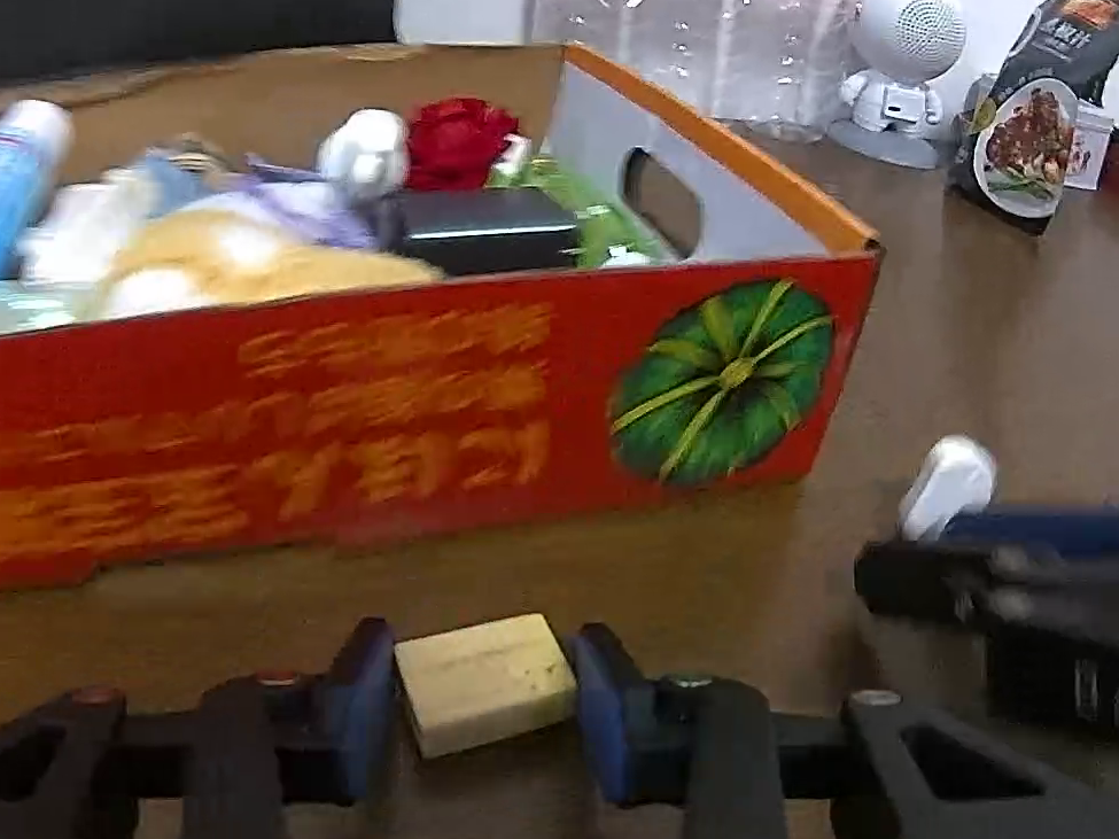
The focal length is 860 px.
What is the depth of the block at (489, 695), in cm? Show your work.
Real size ≈ 2.2 cm
Edges: (473, 625), (500, 740)
Apparent size = √((500 - 473)² + (740 - 625)²) = 118 px
Depth = focal length × real size / apparent size = 860 × 2.2 / 118 = 16.0 cm
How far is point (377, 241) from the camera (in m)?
0.263
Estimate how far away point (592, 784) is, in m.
0.151
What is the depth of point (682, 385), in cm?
18.7
